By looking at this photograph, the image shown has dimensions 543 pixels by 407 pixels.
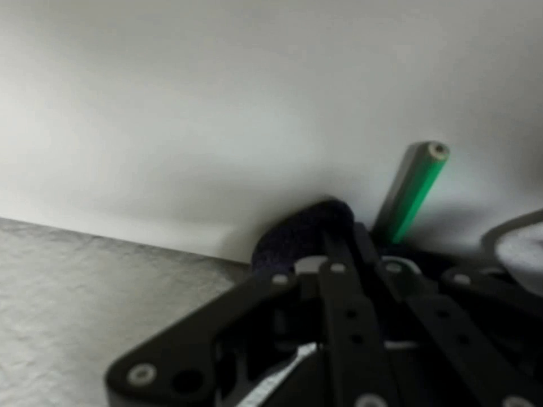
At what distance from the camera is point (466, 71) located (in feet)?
0.378

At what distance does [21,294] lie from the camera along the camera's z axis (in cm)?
18.2

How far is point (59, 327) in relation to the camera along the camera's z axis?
0.180 meters

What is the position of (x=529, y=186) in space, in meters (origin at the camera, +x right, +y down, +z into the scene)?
(0.095, -0.006, 0.155)

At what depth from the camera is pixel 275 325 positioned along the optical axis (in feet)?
0.395

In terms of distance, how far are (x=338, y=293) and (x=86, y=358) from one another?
12.5 cm

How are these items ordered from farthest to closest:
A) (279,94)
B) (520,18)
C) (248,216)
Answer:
(248,216) → (279,94) → (520,18)

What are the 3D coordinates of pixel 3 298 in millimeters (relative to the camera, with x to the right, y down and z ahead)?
(-117, 42, 179)

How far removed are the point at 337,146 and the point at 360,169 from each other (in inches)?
0.60

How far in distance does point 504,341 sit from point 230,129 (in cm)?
10.1

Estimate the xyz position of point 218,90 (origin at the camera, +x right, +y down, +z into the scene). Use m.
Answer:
(-0.016, -0.034, 0.125)

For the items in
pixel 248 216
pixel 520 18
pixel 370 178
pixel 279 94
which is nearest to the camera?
pixel 520 18

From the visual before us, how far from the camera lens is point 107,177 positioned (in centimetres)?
16.3

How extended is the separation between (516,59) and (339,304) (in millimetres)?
80

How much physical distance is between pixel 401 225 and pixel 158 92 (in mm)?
108

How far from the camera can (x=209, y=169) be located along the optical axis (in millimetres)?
156

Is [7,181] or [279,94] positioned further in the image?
[7,181]

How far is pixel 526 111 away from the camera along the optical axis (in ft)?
0.413

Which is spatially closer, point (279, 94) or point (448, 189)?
point (279, 94)

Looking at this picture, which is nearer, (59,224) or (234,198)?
(234,198)

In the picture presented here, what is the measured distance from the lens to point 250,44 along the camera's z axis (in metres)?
0.111

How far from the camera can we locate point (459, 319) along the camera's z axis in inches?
3.79

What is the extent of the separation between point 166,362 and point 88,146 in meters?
0.092
